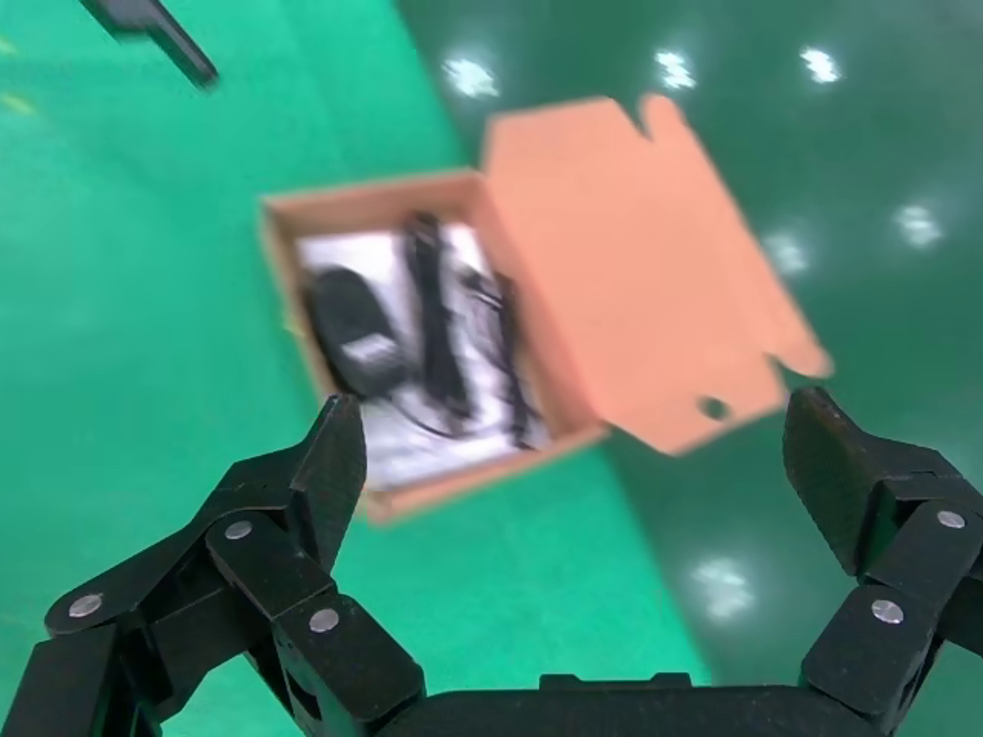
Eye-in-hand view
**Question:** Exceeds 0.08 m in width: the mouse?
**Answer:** no

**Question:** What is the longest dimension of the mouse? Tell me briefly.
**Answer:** 0.11 m end to end.

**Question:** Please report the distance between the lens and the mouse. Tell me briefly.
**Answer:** 0.49 m from the camera.

